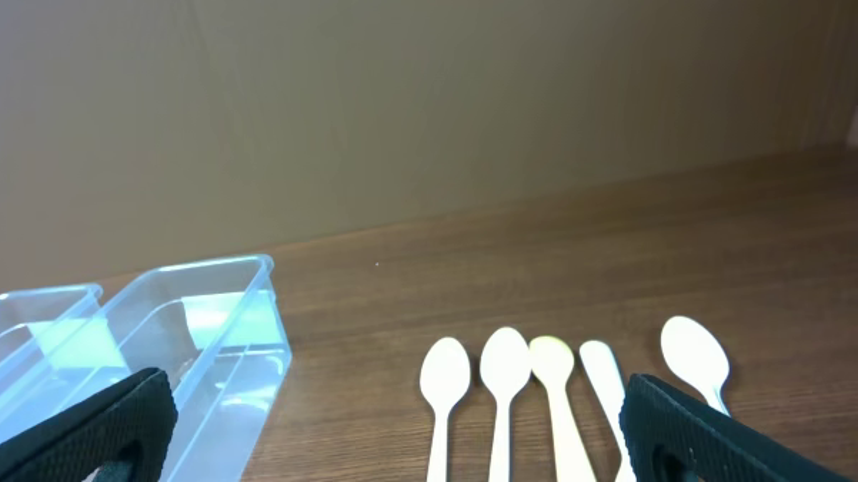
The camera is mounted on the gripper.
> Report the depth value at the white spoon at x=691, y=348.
approximately 0.314 metres
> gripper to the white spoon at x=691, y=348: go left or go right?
right
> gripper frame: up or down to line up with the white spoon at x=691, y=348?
down
